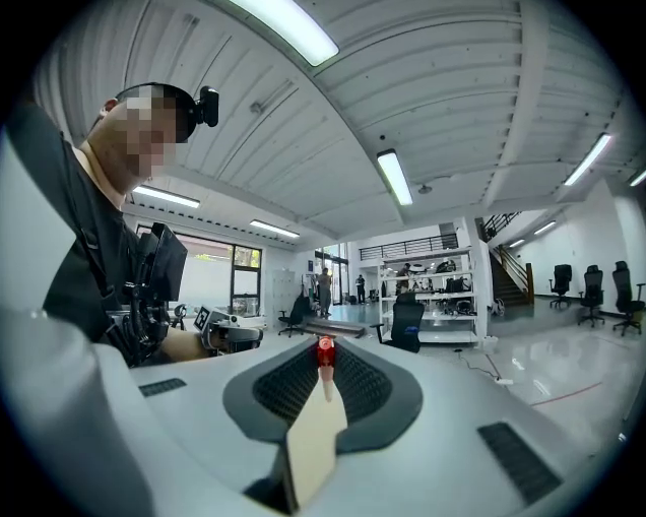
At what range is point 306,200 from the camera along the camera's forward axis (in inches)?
104.68

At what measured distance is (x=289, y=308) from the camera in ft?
14.57

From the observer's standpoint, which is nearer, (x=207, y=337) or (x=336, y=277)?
(x=207, y=337)

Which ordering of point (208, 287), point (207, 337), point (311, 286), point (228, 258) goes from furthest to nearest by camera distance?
point (311, 286) → point (228, 258) → point (208, 287) → point (207, 337)

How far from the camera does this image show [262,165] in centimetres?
175.6

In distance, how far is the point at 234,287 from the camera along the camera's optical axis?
390.4 centimetres

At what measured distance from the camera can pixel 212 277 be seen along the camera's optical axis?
136.51 inches

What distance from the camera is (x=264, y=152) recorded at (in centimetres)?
156.6

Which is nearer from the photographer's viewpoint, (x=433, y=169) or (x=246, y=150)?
(x=246, y=150)

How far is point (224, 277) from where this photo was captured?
146.58 inches

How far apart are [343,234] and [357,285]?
2357 mm

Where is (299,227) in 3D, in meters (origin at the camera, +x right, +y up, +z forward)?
(-0.590, 0.778, 3.718)

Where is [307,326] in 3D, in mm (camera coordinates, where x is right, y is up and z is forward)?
(-460, -1962, 4180)

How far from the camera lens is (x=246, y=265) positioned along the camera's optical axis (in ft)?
13.97

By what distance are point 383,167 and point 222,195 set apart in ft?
7.40

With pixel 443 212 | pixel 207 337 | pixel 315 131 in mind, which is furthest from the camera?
pixel 443 212

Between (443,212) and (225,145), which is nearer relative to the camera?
(225,145)

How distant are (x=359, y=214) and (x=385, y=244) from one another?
3.56 metres

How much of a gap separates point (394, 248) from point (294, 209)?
17.281ft

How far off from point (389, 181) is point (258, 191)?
1.98 metres

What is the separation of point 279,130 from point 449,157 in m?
2.11

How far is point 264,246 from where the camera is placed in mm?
4572

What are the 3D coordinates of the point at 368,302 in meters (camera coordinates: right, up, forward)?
(1.800, -1.744, 5.827)
